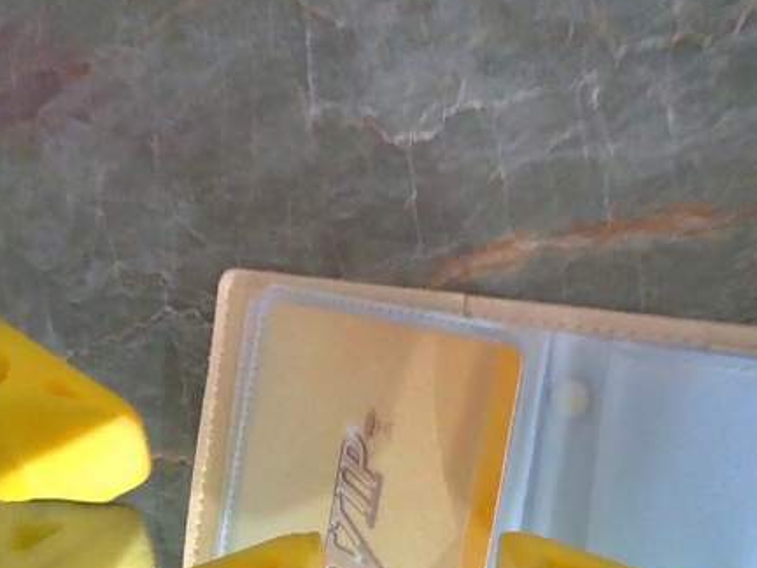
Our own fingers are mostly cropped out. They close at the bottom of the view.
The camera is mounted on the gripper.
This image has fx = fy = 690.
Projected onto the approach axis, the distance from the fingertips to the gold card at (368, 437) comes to 4.3 centimeters.
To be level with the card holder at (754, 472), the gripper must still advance 1.3 centimeters.
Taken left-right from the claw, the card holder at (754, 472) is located 5.2 centimeters right.
